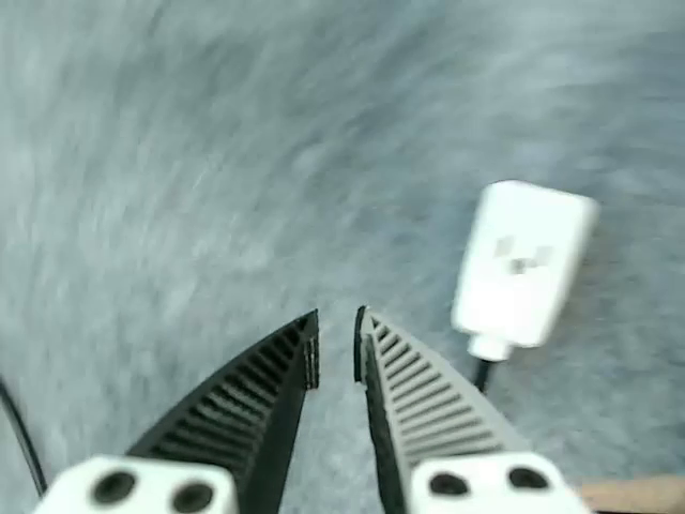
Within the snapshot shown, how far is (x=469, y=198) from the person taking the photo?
17.0cm

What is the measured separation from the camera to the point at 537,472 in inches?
2.95

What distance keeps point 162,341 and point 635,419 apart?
0.180 m

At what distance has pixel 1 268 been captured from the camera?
219 millimetres

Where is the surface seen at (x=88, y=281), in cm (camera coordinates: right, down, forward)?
(-10.9, 1.0, 20.8)

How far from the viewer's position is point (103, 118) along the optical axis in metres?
0.199

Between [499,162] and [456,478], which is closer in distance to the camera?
[456,478]

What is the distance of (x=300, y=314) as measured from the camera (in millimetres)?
188

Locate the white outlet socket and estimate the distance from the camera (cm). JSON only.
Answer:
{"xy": [521, 263], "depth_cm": 14.8}

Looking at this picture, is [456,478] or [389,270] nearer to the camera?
[456,478]

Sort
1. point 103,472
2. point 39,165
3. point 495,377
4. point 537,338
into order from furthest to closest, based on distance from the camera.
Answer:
point 39,165
point 495,377
point 537,338
point 103,472

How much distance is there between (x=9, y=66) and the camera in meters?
0.207

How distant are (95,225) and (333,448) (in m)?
0.134

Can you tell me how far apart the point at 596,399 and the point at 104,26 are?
0.232 meters

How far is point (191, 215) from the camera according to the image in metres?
0.194

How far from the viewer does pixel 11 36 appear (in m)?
0.206

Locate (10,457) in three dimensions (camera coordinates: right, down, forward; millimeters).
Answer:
(-158, 95, 229)

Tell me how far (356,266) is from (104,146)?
11.6 cm
